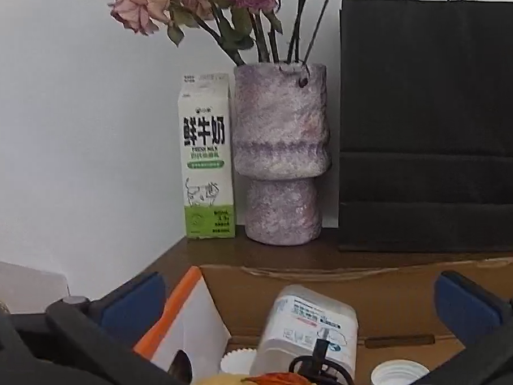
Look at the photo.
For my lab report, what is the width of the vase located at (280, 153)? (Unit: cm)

12.9

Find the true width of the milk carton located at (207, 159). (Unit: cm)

7.3

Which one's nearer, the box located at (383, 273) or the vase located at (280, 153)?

box

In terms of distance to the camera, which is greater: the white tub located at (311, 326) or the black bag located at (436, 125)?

black bag

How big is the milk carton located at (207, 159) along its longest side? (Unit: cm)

23.8

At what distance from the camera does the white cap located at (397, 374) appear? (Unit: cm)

26.0

